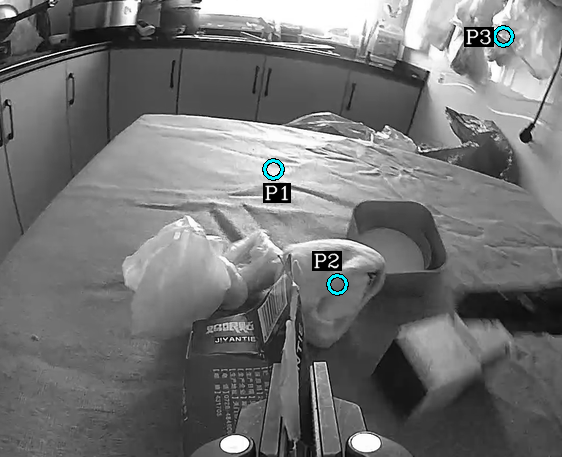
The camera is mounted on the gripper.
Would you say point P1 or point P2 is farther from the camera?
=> point P1
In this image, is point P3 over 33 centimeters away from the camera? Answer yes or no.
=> yes
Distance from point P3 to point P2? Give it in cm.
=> 88.0
